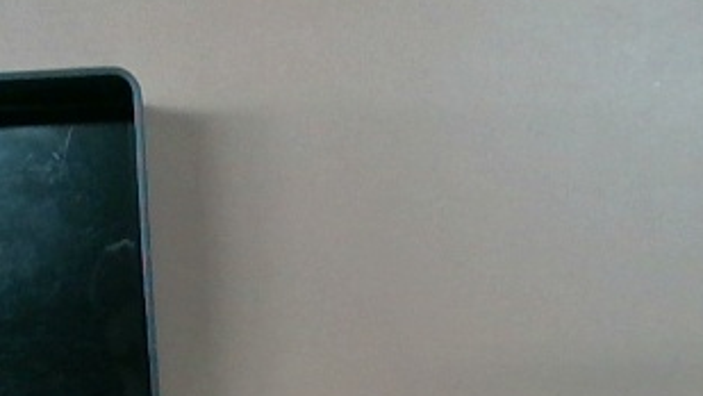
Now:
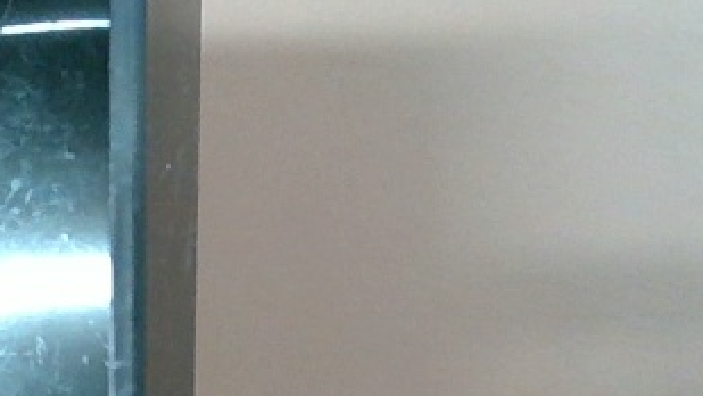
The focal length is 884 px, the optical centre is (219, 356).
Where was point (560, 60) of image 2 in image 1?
[201, 15]
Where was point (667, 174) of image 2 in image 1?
[276, 93]
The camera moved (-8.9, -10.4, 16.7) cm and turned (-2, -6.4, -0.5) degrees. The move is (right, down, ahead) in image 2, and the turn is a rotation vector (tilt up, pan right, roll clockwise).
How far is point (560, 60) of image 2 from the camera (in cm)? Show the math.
In image 1: (201, 15)
Lens distortion: small
Without the rotation = (201, 15) rotated by (2, 6.4, 0.5) degrees = (304, -22)
Shift in x = 304 - 560 = -256 px
Pixels from centre = 304 - 219 = 85 px
Depth = (focal length · move right - pixels from centre · move ahead) / shift = (884 · (-8.9) - 85 · 16.7) / (-256) = (-7867.6 - 1419.5) / (-256) = -9287.1 / (-256) = 36.3 cm
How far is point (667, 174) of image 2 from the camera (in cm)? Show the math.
In image 1: (276, 93)
Lens distortion: small
Without the rotation = (276, 93) rotated by (2, 6.4, 0.5) degrees = (380, 56)
Shift in x = 380 - 667 = -287 px
Pixels from centre = 380 - 219 = 161 px
Depth = (focal length · move right - pixels from centre · move ahead) / shift = (884 · (-8.9) - 161 · 16.7) / (-287) = (-7867.6 - 2688.7) / (-287) = -10556.3 / (-287) = 36.8 cm
